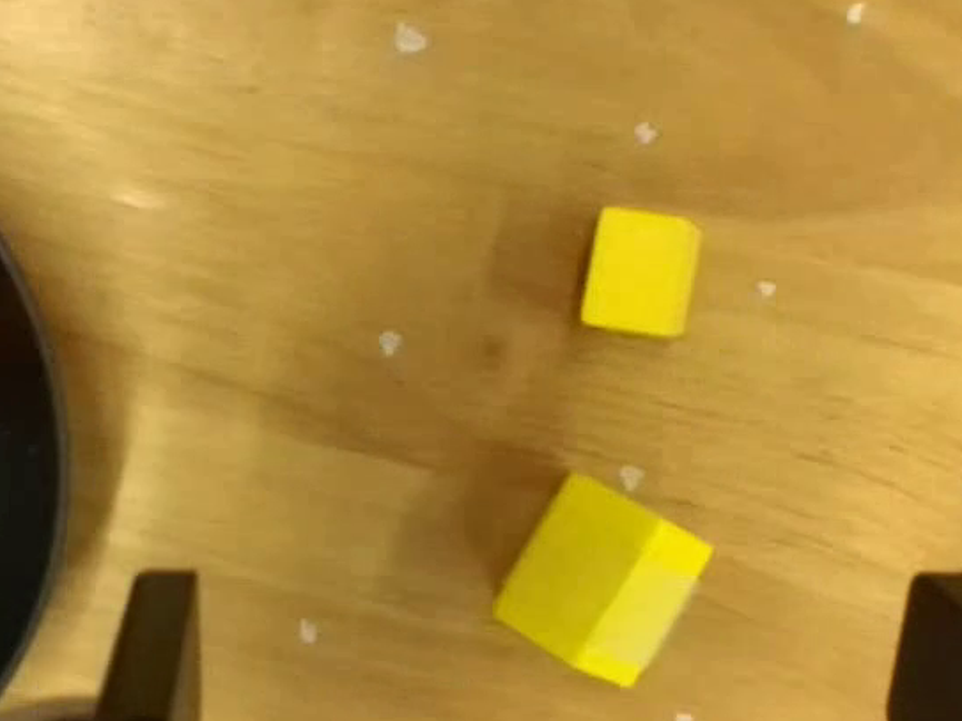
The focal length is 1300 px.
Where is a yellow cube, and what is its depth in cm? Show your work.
Pixel: (610, 564)
Opposite edges: (556, 656), (645, 509)
Apparent size = √((645 - 556)² + (656 - 509)²) = 172 px
True size ≈ 4.0 cm
Depth = focal length × true size / apparent size = 1300 × 4.0 / 172 = 30.2 cm
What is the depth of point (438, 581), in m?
0.34
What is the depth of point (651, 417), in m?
0.33
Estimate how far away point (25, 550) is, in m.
0.29
